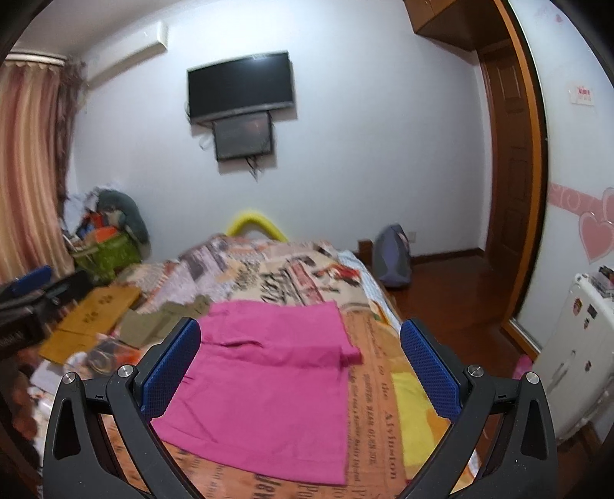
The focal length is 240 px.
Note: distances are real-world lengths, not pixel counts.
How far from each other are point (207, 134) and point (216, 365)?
1.602m

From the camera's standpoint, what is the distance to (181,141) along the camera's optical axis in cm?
145.3

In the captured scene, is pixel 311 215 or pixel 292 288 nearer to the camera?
pixel 292 288

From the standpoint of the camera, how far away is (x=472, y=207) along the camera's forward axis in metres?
1.748

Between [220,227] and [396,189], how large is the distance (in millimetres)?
1370

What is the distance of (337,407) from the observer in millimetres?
305

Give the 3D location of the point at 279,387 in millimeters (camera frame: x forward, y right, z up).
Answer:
(340, -32, -214)

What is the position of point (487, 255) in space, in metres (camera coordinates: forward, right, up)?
(1.760, 1.804, -0.003)

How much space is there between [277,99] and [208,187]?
798 mm

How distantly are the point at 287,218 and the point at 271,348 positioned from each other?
4.502ft

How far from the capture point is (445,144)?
153.3 centimetres

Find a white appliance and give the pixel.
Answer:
(576, 353)

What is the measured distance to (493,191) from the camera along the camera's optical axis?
1560mm

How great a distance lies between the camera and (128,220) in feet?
4.871

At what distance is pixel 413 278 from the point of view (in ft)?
5.611

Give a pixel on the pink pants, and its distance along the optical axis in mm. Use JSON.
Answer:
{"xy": [269, 380], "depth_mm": 354}

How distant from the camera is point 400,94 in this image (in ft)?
4.537

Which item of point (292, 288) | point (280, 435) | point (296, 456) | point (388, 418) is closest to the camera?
point (296, 456)

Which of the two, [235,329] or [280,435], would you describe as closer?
[280,435]
